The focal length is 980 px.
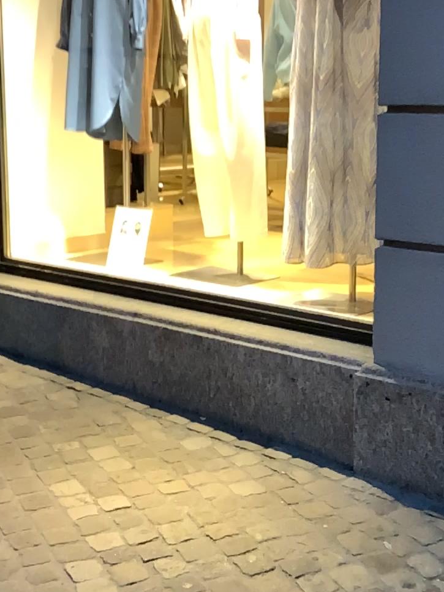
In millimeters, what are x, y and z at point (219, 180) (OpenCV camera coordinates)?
(-9, -480, 4053)

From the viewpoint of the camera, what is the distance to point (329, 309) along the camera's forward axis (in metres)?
3.45

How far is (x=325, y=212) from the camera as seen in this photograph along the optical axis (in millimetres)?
3553

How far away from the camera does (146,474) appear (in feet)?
10.00

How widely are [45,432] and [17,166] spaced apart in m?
1.64

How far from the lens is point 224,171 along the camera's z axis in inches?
158

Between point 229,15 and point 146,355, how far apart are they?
1.40m

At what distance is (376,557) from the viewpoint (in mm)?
2555

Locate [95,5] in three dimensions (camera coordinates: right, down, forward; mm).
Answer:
(-558, -1279, 4279)

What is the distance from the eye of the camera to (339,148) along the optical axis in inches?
138

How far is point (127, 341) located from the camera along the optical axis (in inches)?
149

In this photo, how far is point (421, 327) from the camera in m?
2.90

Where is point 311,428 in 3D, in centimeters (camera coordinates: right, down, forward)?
(29, 43, 322)

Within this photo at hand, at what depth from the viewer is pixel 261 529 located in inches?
106
